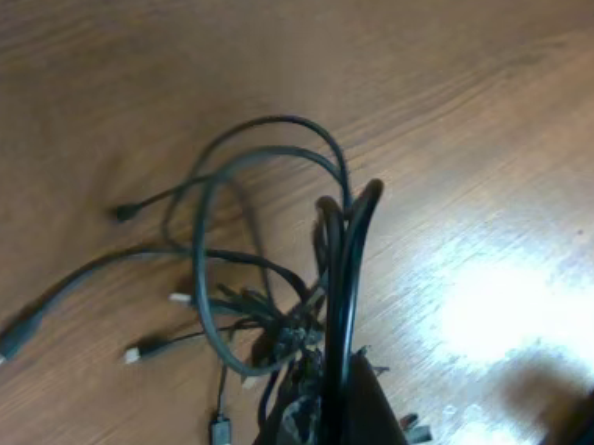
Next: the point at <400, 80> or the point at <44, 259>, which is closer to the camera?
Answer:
the point at <44, 259>
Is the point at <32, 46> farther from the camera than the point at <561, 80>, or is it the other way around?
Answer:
the point at <561, 80>
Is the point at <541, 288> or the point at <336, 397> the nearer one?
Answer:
the point at <336, 397>
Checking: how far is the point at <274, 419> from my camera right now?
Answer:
2.8 inches
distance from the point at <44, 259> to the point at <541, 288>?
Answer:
16.3 inches
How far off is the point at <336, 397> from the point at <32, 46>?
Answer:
13.9 inches
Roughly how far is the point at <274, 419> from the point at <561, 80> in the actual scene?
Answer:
21.8 inches
